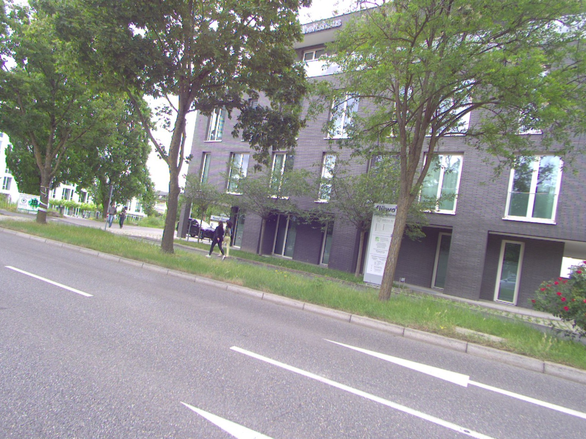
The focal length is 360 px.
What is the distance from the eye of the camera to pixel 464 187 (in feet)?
53.6

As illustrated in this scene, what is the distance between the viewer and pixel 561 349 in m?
6.08

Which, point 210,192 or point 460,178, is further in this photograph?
point 210,192

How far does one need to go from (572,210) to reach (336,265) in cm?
991

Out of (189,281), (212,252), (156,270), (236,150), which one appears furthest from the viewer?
(236,150)

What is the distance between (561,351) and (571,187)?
1087 cm

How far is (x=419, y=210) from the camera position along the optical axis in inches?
527

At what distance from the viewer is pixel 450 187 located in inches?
671

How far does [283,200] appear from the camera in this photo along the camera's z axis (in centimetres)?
1965

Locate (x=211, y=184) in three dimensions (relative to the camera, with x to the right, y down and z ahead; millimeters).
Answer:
(-4923, -2007, 21511)

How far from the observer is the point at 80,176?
30664 mm

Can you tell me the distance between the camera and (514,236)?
53.7 ft

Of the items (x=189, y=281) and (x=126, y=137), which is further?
(x=126, y=137)

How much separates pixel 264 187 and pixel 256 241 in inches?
173

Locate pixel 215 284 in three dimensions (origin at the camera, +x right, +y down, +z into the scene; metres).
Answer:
(-1.87, 1.49, 8.52)

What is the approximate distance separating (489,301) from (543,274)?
7.68 feet

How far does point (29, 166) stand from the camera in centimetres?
2764

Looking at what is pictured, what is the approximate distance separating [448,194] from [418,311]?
308 inches

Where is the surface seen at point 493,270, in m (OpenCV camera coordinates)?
(8.89, 2.22, 16.60)

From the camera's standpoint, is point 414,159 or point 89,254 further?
point 89,254

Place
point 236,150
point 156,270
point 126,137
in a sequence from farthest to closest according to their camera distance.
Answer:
point 126,137, point 236,150, point 156,270

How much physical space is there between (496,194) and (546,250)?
3.05 metres

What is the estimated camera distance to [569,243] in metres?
15.8
